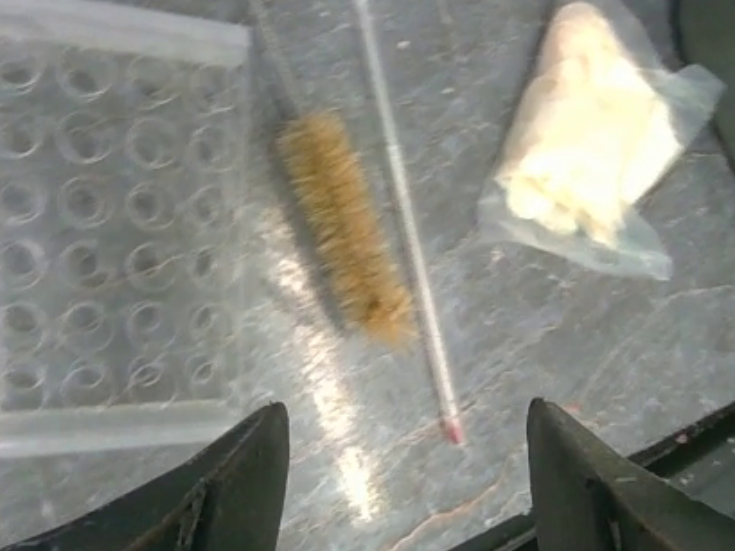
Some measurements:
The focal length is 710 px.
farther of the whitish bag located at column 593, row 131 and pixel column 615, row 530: The whitish bag located at column 593, row 131
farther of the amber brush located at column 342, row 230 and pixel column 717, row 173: Pixel column 717, row 173
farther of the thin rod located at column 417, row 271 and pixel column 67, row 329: The thin rod located at column 417, row 271
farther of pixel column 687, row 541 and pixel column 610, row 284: Pixel column 610, row 284
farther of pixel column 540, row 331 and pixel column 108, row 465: Pixel column 540, row 331
